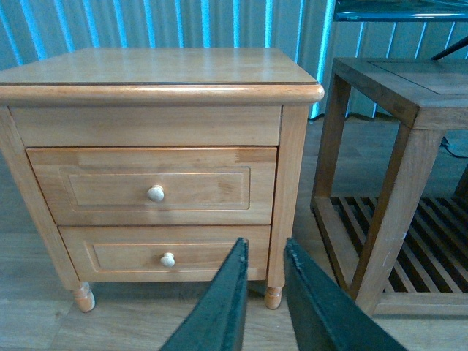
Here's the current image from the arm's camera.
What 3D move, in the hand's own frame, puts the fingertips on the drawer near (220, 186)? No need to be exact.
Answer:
left 3 cm; down 17 cm; forward 32 cm
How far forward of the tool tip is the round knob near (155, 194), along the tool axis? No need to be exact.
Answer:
30 cm
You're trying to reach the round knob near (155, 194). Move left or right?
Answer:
left
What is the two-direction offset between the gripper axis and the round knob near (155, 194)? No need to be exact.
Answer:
left 13 cm; down 17 cm
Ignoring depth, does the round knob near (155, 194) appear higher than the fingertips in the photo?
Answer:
yes
